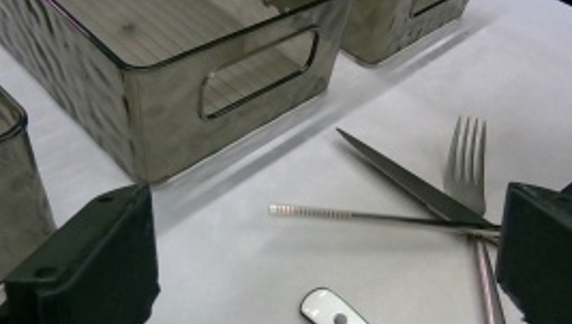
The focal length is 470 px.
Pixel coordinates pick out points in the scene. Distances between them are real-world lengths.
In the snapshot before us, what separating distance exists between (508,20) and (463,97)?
0.501 ft

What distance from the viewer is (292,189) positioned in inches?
10.07

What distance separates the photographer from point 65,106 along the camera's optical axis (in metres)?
0.263

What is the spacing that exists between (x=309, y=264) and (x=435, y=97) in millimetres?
176

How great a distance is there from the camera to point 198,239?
225 millimetres

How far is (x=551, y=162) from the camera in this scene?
306mm

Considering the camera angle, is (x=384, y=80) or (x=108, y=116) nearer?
(x=108, y=116)

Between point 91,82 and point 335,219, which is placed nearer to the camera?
point 91,82

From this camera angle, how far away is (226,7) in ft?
1.190

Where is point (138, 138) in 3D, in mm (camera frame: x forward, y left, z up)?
(215, 68, 11)

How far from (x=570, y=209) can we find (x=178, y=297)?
0.164 metres

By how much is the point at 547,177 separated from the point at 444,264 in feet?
0.372

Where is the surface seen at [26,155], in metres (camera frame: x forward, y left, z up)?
(0.164, 0.091, 0.002)

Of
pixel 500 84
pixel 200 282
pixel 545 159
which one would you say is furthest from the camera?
pixel 500 84

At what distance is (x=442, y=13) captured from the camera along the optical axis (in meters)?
0.386

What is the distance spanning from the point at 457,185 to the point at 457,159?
0.068 ft

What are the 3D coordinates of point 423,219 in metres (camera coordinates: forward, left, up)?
(0.251, -0.075, -0.032)

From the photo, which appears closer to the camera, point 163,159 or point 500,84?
point 163,159

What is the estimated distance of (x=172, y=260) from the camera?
215 millimetres

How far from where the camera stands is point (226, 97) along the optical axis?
296 millimetres

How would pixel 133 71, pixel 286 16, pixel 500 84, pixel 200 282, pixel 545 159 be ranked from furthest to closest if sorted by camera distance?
pixel 500 84, pixel 545 159, pixel 286 16, pixel 200 282, pixel 133 71

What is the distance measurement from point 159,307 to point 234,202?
6.7 cm

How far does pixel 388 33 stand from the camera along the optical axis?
1.086 feet
